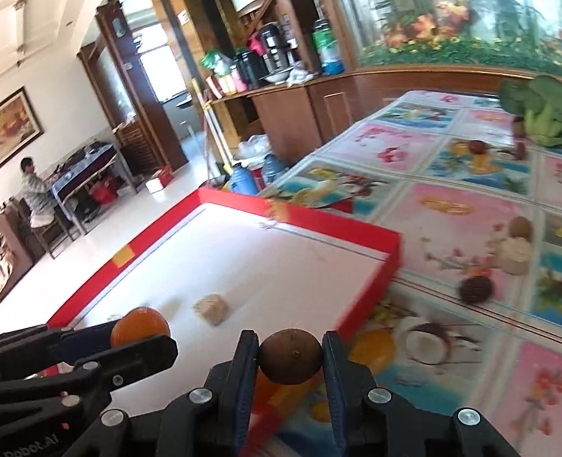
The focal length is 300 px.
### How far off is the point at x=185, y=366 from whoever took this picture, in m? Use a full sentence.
The point at x=185, y=366 has a depth from the camera of 0.181 m.

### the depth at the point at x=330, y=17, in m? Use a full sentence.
The range from the camera to the point at x=330, y=17 is 1.164 m.

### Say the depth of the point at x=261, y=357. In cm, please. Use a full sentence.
The distance from the camera to the point at x=261, y=357 is 10.6 cm.

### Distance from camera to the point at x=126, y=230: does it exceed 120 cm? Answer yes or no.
yes

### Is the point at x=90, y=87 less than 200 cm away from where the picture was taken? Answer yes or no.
no

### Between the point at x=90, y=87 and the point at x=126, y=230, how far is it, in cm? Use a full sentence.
The real-world distance between the point at x=126, y=230 and the point at x=90, y=87 is approximately 299.1 cm.

